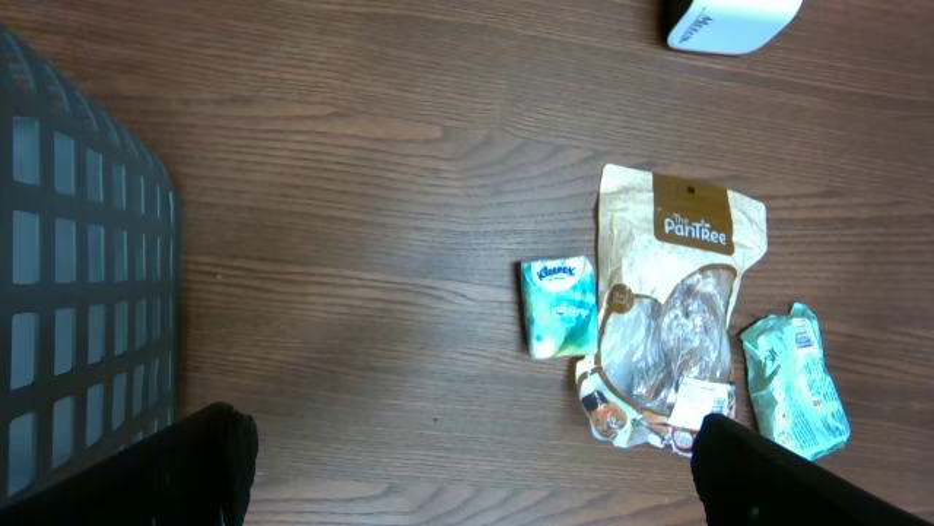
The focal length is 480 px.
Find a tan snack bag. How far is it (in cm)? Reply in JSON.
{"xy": [674, 292], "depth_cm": 37.6}
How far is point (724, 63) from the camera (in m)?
0.422
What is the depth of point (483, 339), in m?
0.383
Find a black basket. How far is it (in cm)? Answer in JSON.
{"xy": [73, 292], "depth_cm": 20.1}
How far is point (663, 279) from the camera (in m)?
0.376
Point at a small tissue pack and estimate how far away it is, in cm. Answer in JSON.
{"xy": [559, 306], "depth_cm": 36.1}
